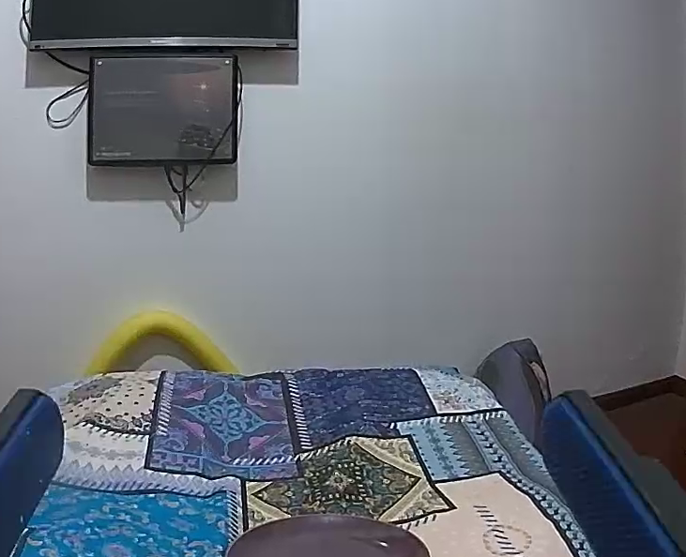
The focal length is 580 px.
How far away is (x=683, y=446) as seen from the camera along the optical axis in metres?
1.786

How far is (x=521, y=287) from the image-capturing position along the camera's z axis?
1866mm

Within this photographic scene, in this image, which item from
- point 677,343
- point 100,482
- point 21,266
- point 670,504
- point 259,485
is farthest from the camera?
point 677,343

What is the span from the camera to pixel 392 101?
5.300 feet

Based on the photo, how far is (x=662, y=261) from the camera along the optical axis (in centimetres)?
207.1

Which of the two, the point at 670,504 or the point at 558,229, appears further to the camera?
the point at 558,229

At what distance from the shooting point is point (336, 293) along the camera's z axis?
1.675m

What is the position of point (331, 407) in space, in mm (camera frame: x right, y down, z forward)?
(-16, 195, 857)

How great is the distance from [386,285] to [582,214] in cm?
76.9

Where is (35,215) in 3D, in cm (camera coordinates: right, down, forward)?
(-82.3, -15.9, 138.5)

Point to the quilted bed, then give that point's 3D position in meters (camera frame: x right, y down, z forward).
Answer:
(134, 535), at (-0.211, 0.273, 0.532)

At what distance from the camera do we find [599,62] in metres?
1.810

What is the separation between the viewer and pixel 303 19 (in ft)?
4.911

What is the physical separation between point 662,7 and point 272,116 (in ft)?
5.405

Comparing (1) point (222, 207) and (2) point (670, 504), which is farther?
(1) point (222, 207)

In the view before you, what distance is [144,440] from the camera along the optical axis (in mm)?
708

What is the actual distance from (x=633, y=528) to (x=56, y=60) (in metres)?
1.605

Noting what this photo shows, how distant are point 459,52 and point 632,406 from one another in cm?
156.9
